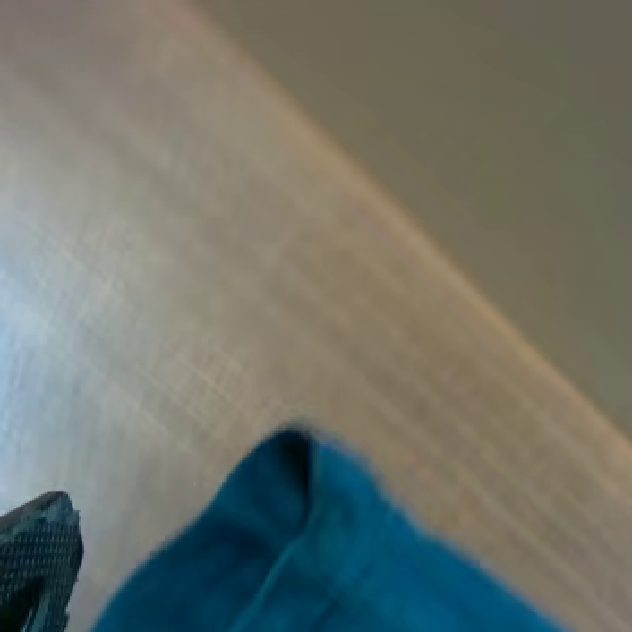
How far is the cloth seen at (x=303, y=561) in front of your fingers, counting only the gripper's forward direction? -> 3.2 inches forward.
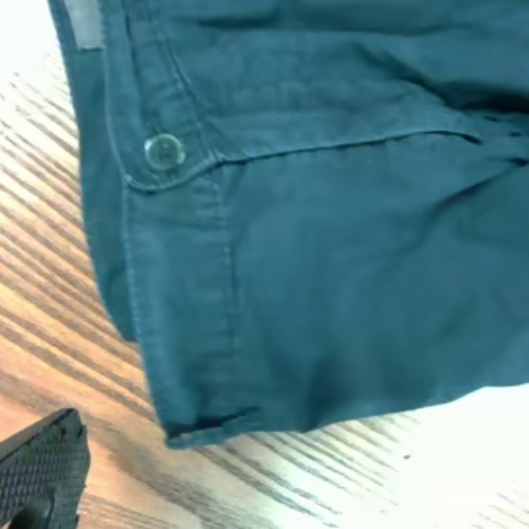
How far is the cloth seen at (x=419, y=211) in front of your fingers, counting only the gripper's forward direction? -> 7.2 inches forward.
